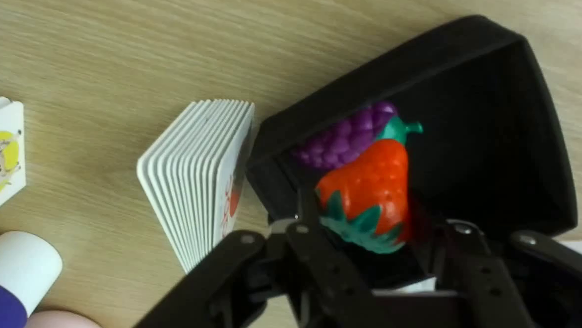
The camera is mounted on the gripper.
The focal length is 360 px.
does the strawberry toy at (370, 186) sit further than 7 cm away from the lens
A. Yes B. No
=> A
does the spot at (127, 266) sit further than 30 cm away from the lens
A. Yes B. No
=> A
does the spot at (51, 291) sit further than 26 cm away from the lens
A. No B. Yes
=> B
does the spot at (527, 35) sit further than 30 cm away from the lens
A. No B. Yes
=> A
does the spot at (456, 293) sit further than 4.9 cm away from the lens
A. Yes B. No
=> A
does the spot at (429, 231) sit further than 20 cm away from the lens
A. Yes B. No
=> B
